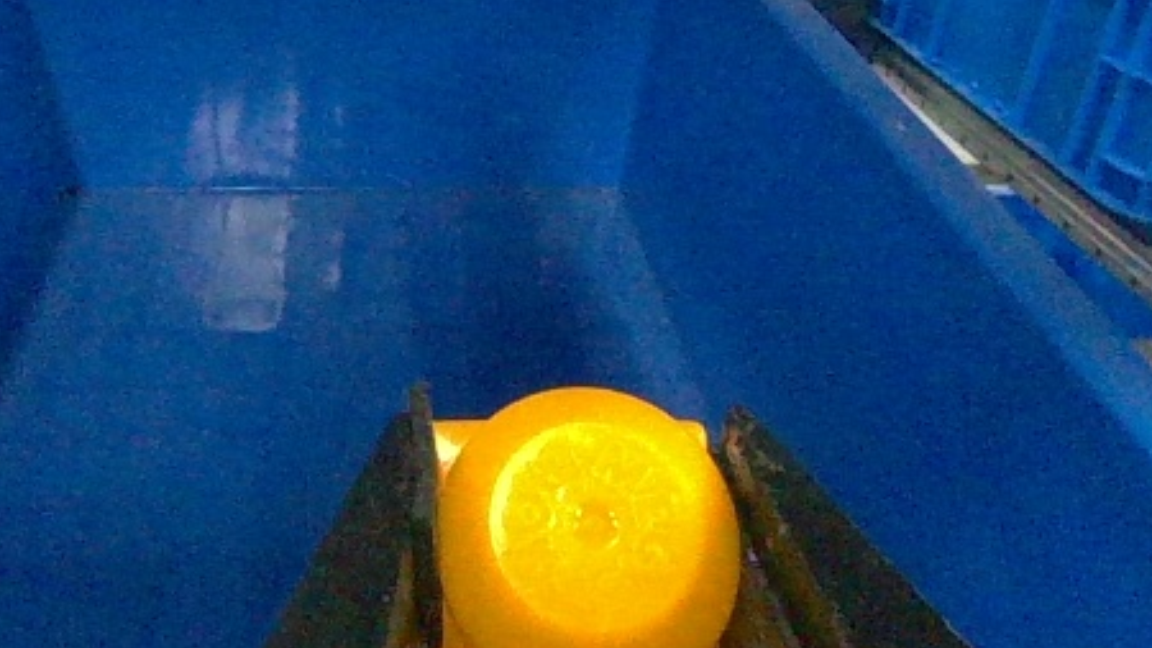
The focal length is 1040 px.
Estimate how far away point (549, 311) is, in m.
0.507
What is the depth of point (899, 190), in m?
0.299
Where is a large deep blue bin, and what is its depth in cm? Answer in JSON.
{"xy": [55, 257], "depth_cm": 52.3}
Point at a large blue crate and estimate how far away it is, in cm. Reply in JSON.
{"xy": [1107, 39], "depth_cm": 63.9}
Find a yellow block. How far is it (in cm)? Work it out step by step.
Location: (590, 534)
Endpoints: (446, 601), (733, 601)
Size in pixels = 733 - 446 = 287 px
True size ≈ 2.3 cm
Distance = focal length × true size / size in pixels = 1040 × 2.3 / 287 = 8.3 cm
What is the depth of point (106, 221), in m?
0.550
